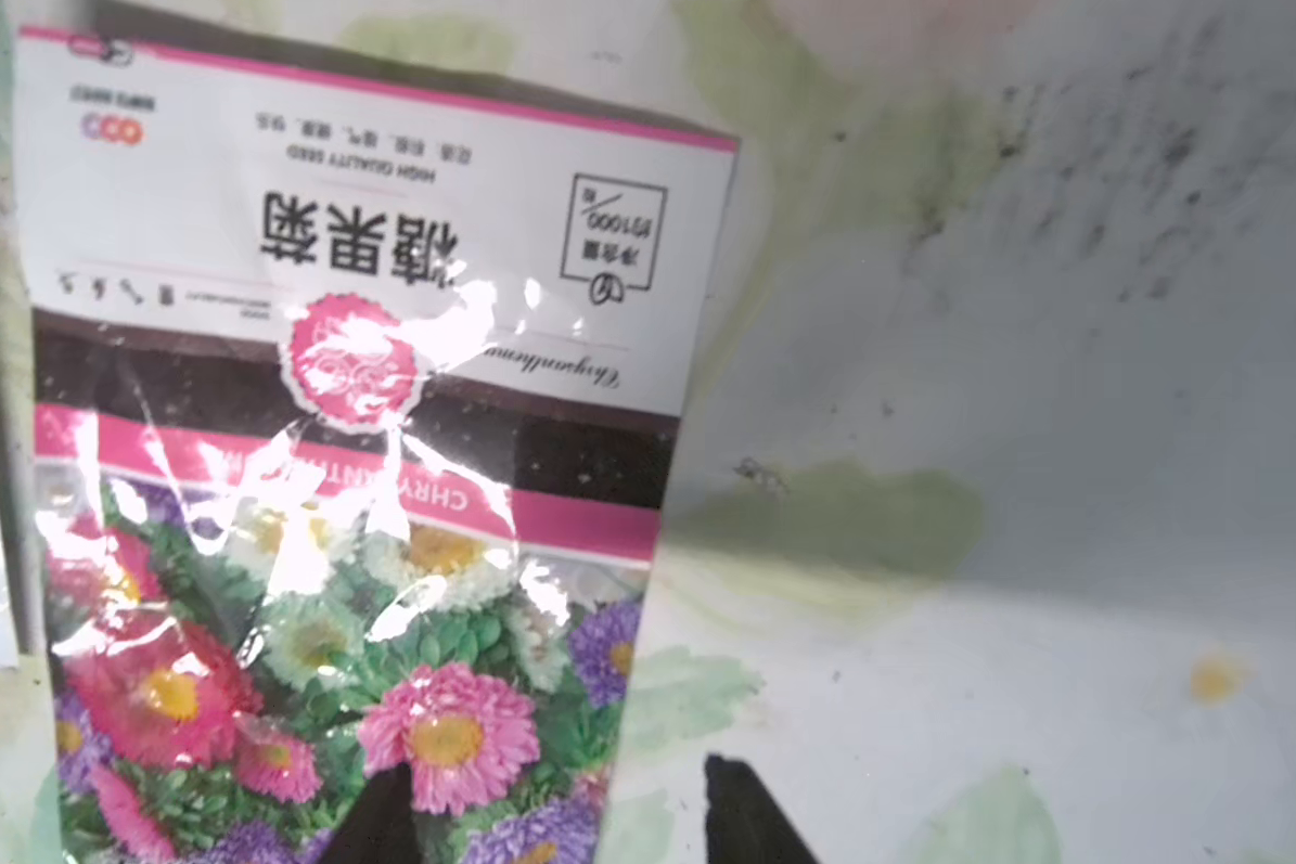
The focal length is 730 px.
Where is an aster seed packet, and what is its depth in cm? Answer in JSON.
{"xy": [369, 293], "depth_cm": 12.4}
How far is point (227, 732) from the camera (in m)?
0.15
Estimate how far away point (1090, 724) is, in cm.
12.8
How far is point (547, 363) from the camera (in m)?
0.12
